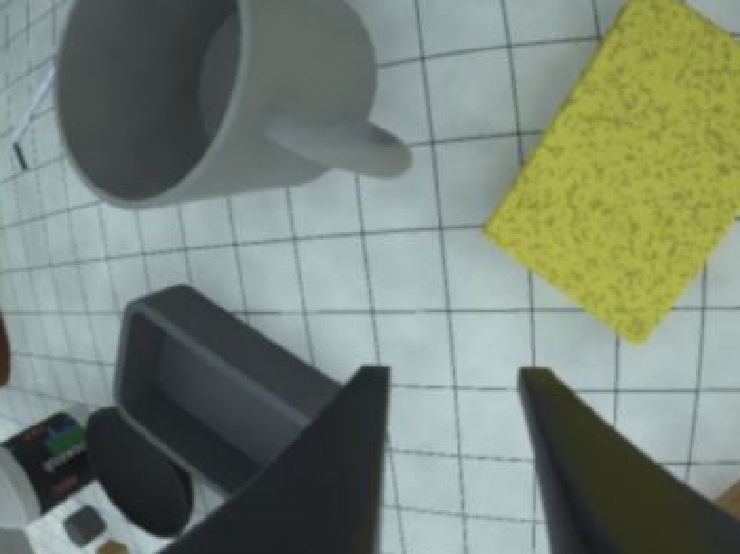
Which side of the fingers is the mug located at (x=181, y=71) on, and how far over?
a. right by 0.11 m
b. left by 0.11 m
b. left by 0.11 m
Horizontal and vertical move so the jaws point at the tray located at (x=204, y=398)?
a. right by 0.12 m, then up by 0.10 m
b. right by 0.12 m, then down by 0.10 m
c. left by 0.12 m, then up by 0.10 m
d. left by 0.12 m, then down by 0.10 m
d. left by 0.12 m, then down by 0.10 m
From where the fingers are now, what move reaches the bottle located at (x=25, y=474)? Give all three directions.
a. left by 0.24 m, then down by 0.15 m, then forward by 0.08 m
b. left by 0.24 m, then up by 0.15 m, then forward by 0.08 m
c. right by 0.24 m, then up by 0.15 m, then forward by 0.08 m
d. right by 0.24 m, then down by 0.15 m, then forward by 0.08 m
a. left by 0.24 m, then down by 0.15 m, then forward by 0.08 m
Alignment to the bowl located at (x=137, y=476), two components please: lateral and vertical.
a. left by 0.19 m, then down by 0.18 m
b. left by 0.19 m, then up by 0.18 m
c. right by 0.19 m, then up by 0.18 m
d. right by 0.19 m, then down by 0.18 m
a. left by 0.19 m, then down by 0.18 m
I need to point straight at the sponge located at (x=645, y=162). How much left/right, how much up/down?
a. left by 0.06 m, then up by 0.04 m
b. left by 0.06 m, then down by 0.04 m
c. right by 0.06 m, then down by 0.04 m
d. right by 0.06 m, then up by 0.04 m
d. right by 0.06 m, then up by 0.04 m
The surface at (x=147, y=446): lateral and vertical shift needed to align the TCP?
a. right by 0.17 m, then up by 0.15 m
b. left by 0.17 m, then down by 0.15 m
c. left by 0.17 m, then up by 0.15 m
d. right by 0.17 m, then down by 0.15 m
b. left by 0.17 m, then down by 0.15 m
